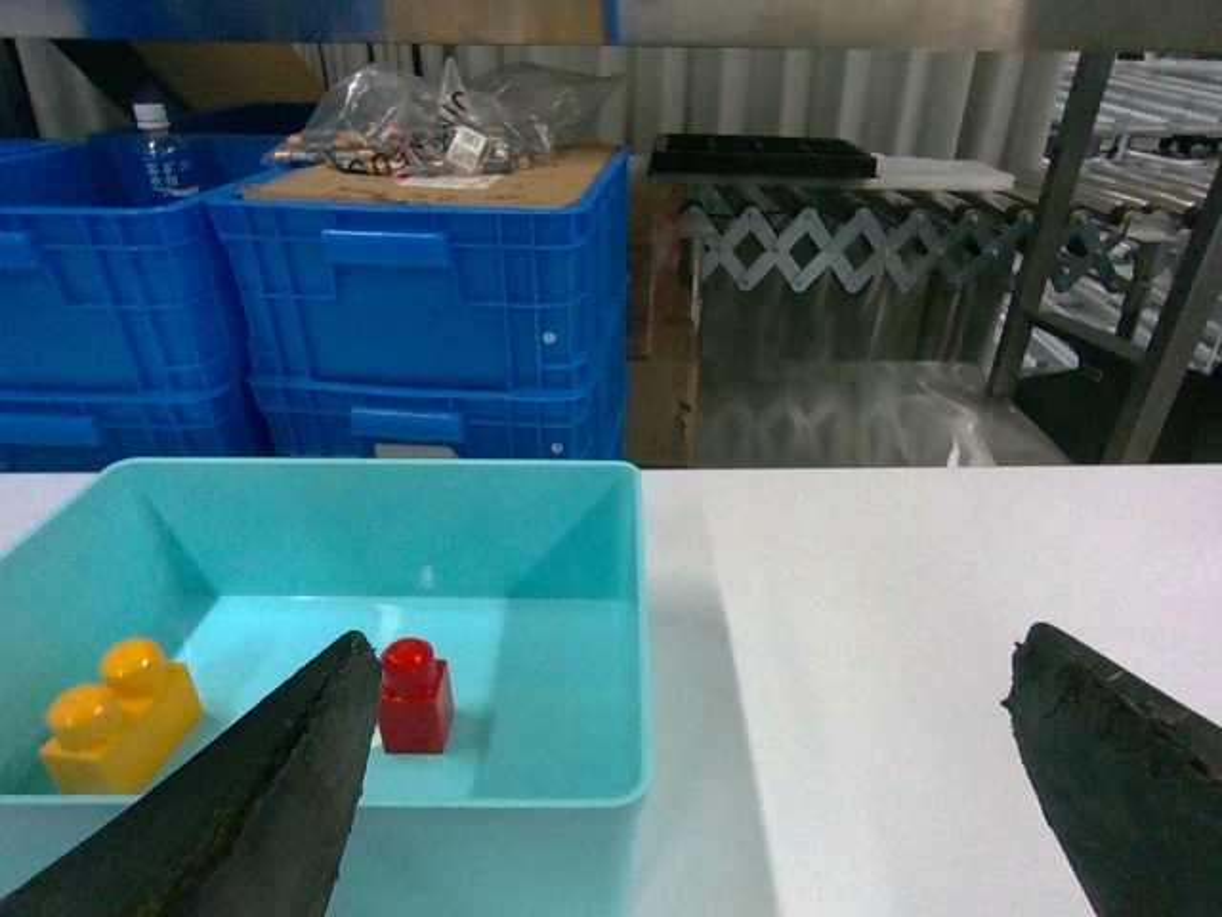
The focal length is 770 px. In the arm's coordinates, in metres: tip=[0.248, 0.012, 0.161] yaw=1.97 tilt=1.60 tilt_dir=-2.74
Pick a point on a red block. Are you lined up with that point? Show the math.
Red block: at (415, 698)
Where the gripper would land if it went straight down: below the image
Error right in the image ~ -0.109 m
Error up in the image ~ 0.195 m
Image right, in the arm's axes = (cos(yaw), sin(yaw)) = (cos(1.97), sin(1.97)) = (-0.389, 0.921)
Image up, in the arm's axes = (-sin(yaw), cos(yaw)) = (-0.921, -0.389)
Move = error right * image right + error up * image up = -0.109 * (-0.389, 0.921) + 0.195 * (-0.921, -0.389) = (-0.137, -0.176) m
New position = tip + move = (0.248, 0.012) + (-0.137, -0.176) = (0.111, -0.164) m
Length of the move = sqrt((-0.137)**2 + (-0.176)**2) = 0.223 m
Lined up (within 0.02 m)? 0.223 >= 0.02, so no
